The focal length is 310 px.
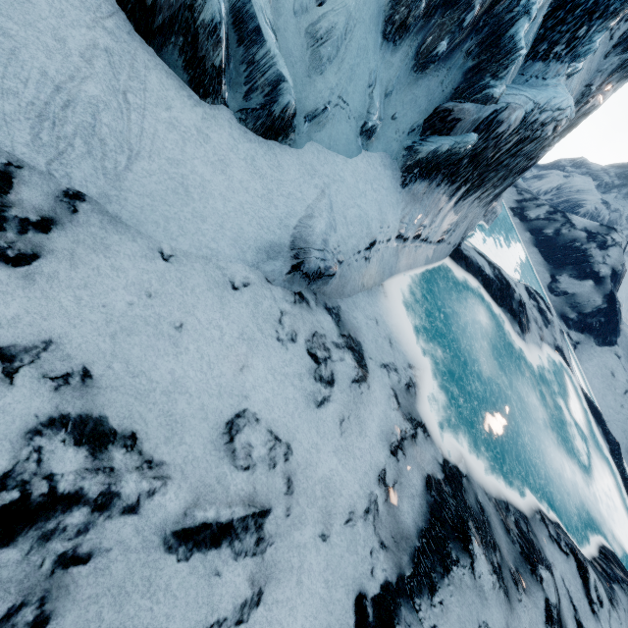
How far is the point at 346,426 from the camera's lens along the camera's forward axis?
6.30 meters

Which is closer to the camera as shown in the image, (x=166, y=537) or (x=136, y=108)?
(x=166, y=537)

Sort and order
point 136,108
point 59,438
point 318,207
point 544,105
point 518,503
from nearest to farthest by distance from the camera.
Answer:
point 59,438 < point 136,108 < point 318,207 < point 544,105 < point 518,503

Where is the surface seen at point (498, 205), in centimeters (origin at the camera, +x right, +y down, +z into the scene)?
(1435, -841, 2436)

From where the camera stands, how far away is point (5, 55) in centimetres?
396

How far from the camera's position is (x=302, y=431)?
5531 mm

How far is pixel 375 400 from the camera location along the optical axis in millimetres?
7219

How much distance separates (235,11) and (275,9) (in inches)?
40.5

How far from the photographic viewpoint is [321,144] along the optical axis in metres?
7.57

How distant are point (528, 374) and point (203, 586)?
18440 mm

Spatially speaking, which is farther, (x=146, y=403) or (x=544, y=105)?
(x=544, y=105)

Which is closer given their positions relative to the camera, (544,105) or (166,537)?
(166,537)

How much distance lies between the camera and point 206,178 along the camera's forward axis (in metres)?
5.61

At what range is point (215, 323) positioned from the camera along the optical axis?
5211 millimetres

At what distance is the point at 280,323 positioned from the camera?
604 centimetres

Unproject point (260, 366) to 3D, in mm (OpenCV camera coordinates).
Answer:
(-927, 910, 5441)

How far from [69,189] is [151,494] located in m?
4.13

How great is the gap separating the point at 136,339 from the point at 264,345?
2.05 m

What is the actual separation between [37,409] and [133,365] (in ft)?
3.49

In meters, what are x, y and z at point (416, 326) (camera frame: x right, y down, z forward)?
(3.56, 0.43, 10.90)

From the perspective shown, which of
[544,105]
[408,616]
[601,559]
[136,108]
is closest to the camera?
[136,108]

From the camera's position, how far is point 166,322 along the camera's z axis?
468 cm

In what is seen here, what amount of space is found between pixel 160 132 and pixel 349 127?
4.74 meters
